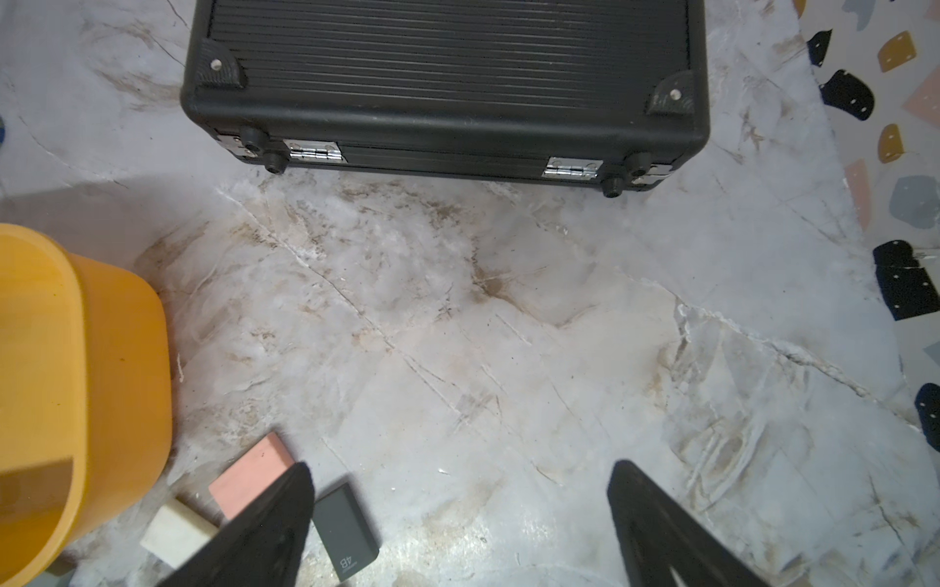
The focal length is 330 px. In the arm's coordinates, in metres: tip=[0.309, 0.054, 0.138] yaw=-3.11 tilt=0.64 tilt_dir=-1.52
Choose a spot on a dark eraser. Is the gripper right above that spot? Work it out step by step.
Dark eraser: pixel (340, 524)
Going straight down, the gripper lands at: (467, 409)
Error right in the picture ≈ -0.075 m
Error up in the picture ≈ -0.062 m
Picture right, in the arm's axes = (cos(yaw), sin(yaw)) = (cos(-3.11), sin(-3.11)) = (-1.000, -0.032)
Picture up, in the arm's axes = (-sin(yaw), cos(yaw)) = (0.032, -1.000)
Move = error right · picture right + error up · picture up = -0.075 · (-1.000, -0.032) + (-0.062) · (0.032, -1.000) = (0.073, 0.064) m
Goal = tip + move = (0.309, 0.054) + (0.073, 0.064) = (0.382, 0.118) m
Length of the move = √(0.073² + 0.064²) = 0.097 m
Lined up (within 0.02 m)? 0.097 ≥ 0.02, so no
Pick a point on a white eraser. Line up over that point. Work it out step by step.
White eraser: pixel (177, 532)
Going straight down, the gripper lands at: (467, 409)
Error right in the picture ≈ -0.173 m
Error up in the picture ≈ -0.067 m
Picture right, in the arm's axes = (cos(yaw), sin(yaw)) = (cos(-3.11), sin(-3.11)) = (-1.000, -0.032)
Picture up, in the arm's axes = (-sin(yaw), cos(yaw)) = (0.032, -1.000)
Move = error right · picture right + error up · picture up = -0.173 · (-1.000, -0.032) + (-0.067) · (0.032, -1.000) = (0.171, 0.073) m
Goal = tip + move = (0.309, 0.054) + (0.171, 0.073) = (0.480, 0.127) m
Length of the move = √(0.171² + 0.073²) = 0.186 m
Lined up before moving (within 0.02 m)? 0.186 ≥ 0.02, so no
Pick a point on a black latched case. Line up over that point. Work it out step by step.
Black latched case: pixel (517, 90)
Going straight down, the gripper lands at: (467, 409)
Error right in the picture ≈ 0.027 m
Error up in the picture ≈ 0.166 m
Picture right, in the arm's axes = (cos(yaw), sin(yaw)) = (cos(-3.11), sin(-3.11)) = (-1.000, -0.032)
Picture up, in the arm's axes = (-sin(yaw), cos(yaw)) = (0.032, -1.000)
Move = error right · picture right + error up · picture up = 0.027 · (-1.000, -0.032) + 0.166 · (0.032, -1.000) = (-0.022, -0.167) m
Goal = tip + move = (0.309, 0.054) + (-0.022, -0.167) = (0.287, -0.113) m
Length of the move = √((-0.022)² + (-0.167)²) = 0.168 m
Lined up before moving (within 0.02 m)? 0.168 ≥ 0.02, so no
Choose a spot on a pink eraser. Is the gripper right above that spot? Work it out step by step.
Pink eraser: pixel (266, 461)
Going straight down, the gripper lands at: (467, 409)
Error right in the picture ≈ -0.124 m
Error up in the picture ≈ -0.028 m
Picture right, in the arm's axes = (cos(yaw), sin(yaw)) = (cos(-3.11), sin(-3.11)) = (-1.000, -0.032)
Picture up, in the arm's axes = (-sin(yaw), cos(yaw)) = (0.032, -1.000)
Move = error right · picture right + error up · picture up = -0.124 · (-1.000, -0.032) + (-0.028) · (0.032, -1.000) = (0.123, 0.032) m
Goal = tip + move = (0.309, 0.054) + (0.123, 0.032) = (0.432, 0.086) m
Length of the move = √(0.123² + 0.032²) = 0.127 m
Lined up (within 0.02 m)? 0.127 ≥ 0.02, so no
